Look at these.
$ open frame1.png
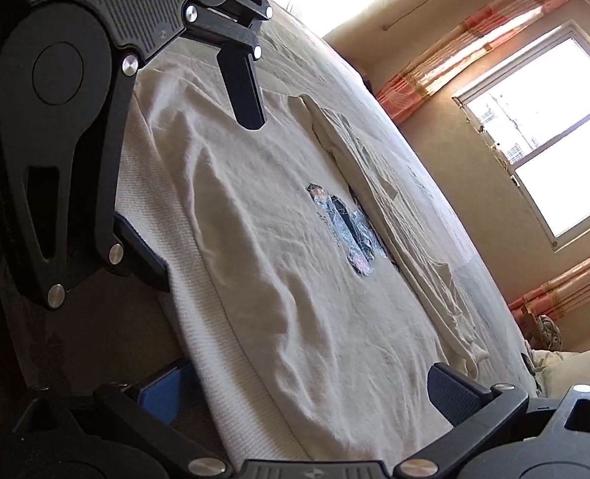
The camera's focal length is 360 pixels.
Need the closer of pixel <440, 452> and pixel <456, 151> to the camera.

pixel <440, 452>

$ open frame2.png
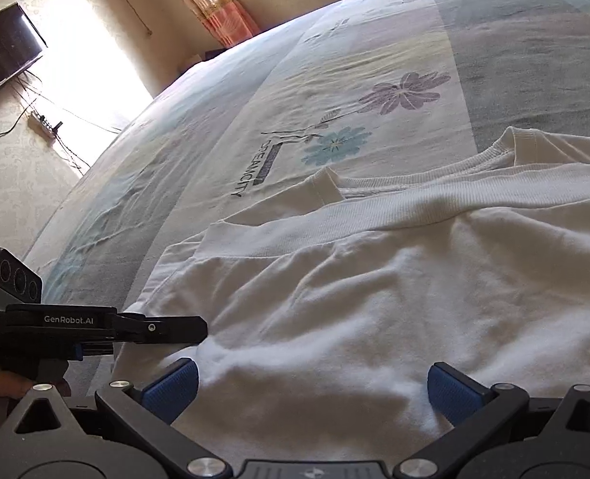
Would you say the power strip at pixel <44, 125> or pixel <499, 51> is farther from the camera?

power strip at pixel <44, 125>

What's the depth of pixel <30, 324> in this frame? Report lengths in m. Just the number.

0.16

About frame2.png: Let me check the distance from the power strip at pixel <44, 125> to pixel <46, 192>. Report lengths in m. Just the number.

0.38

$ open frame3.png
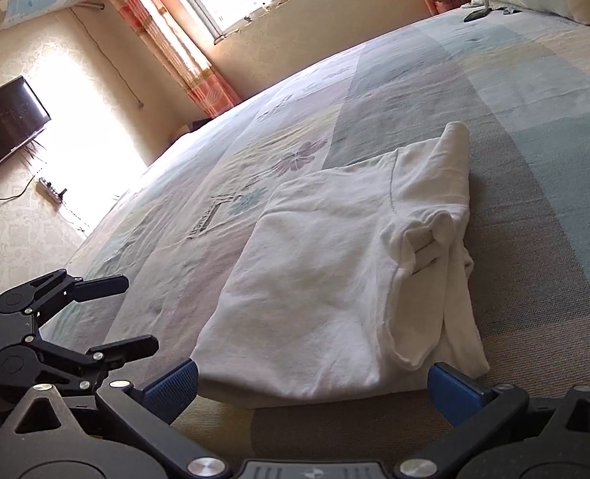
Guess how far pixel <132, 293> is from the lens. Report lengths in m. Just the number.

0.51

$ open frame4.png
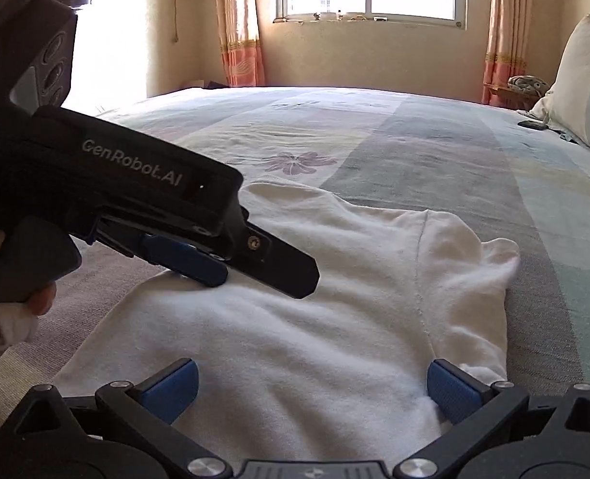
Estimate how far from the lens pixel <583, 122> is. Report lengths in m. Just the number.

0.65

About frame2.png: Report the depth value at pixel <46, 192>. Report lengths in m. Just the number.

1.51

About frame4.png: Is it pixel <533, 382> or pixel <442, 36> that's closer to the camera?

pixel <533, 382>

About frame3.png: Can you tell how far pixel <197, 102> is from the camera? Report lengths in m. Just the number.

2.60

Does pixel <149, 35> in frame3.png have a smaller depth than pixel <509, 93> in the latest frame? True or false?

false

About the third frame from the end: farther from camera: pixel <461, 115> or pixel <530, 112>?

pixel <461, 115>

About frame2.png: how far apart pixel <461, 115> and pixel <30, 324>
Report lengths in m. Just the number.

0.36

